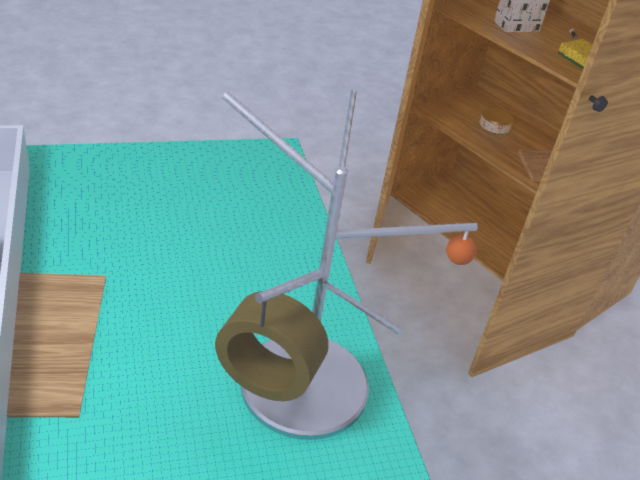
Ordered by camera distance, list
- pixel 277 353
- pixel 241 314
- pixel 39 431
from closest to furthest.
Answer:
pixel 241 314 < pixel 39 431 < pixel 277 353

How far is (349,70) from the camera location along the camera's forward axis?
9.410 feet

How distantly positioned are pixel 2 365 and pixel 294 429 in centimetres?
30.8

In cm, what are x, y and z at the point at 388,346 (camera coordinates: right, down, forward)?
(16.3, 25.3, 182.3)

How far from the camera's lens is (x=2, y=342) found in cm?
79.2

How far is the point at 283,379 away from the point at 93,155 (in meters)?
0.560

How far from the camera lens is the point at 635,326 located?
1.984 meters

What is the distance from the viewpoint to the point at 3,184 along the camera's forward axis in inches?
42.45

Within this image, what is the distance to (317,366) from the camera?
29.50 inches

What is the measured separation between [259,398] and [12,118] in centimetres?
183.8

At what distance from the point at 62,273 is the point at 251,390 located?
33.2 centimetres

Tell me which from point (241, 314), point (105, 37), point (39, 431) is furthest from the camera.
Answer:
point (105, 37)

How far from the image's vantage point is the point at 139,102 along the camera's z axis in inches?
99.03

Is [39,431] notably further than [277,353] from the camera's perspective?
No

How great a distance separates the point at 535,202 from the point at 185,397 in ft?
2.842

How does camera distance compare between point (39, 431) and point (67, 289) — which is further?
point (67, 289)

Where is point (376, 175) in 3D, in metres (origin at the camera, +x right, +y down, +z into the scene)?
(0.174, -0.199, 2.363)

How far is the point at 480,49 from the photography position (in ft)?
7.062

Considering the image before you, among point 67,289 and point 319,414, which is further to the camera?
point 67,289

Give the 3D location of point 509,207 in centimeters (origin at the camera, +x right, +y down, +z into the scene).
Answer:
(57.0, -9.8, 230.6)

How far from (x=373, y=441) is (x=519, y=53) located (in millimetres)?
1208

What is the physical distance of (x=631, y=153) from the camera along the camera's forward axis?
1506 mm

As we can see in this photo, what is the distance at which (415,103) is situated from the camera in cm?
209.7
